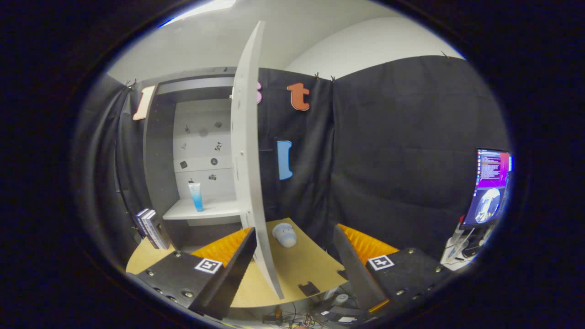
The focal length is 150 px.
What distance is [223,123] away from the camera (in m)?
0.725

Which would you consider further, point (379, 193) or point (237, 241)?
point (379, 193)

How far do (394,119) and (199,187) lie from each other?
1.073 m

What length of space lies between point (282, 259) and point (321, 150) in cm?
88.6

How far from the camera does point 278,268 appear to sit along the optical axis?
0.537 metres

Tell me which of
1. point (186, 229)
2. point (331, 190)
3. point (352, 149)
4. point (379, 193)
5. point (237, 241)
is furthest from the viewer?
point (331, 190)

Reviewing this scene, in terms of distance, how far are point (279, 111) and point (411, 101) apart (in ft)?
2.810

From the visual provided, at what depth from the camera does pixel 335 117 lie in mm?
1114

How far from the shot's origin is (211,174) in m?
0.708

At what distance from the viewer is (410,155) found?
0.657 metres

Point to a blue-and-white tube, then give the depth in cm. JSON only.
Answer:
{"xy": [196, 196], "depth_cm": 48.1}

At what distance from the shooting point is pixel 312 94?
1.045 metres

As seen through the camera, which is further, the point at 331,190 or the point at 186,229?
the point at 331,190

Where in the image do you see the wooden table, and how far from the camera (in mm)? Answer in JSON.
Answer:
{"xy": [301, 269], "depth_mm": 522}

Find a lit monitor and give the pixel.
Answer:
(491, 183)

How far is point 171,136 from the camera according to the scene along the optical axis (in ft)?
1.809

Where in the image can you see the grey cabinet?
(159, 151)

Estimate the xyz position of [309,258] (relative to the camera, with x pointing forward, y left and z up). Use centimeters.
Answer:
(60.4, -6.5, -48.7)

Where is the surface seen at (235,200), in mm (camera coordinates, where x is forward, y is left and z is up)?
(644, 283, -160)

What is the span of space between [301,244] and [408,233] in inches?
26.08

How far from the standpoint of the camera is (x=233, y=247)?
0.325ft
